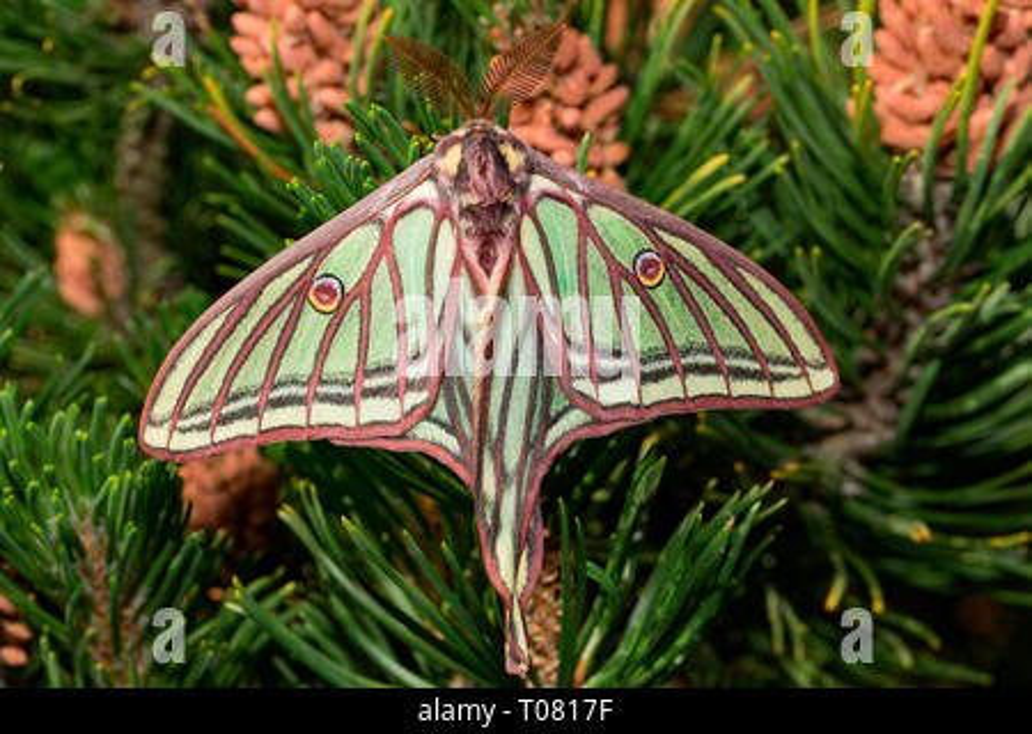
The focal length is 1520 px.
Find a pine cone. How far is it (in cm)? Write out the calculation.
Position in the image: (576, 108)
Endpoints: (565, 30), (602, 180)
Apparent size = sqrt((602 - 565)^2 + (180 - 30)^2) = 154 px
Actual size: about 1.9 cm
Distance = focal length * actual size / apparent size = 1520 * 1.9 / 154 = 18.8 cm
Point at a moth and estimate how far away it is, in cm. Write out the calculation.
Position in the image: (485, 329)
Endpoints: (168, 356), (794, 301)
Apparent size = sqrt((794 - 168)^2 + (356 - 301)^2) = 628 px
Actual size: about 7.3 cm
Distance = focal length * actual size / apparent size = 1520 * 7.3 / 628 = 17.7 cm
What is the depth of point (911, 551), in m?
0.21
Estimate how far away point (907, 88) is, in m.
0.19
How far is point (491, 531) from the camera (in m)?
0.17
